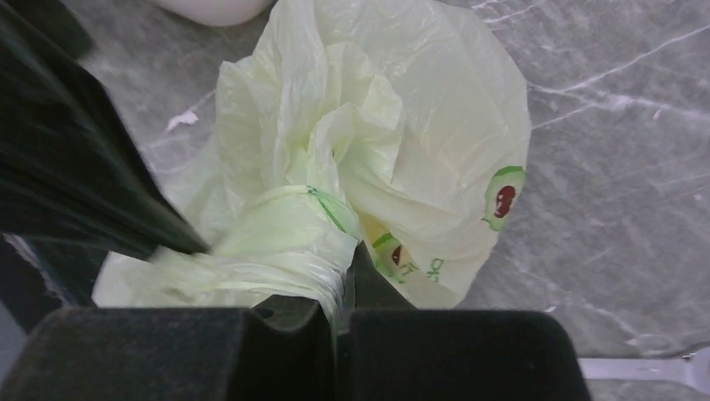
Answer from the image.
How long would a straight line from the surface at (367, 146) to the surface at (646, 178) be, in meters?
About 0.278 meters
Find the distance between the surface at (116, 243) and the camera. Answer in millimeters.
About 111 millimeters
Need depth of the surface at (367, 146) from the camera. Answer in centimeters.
About 16.3 centimeters
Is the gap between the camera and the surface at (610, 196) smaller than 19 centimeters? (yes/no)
No
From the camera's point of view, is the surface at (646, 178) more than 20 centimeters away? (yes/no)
Yes
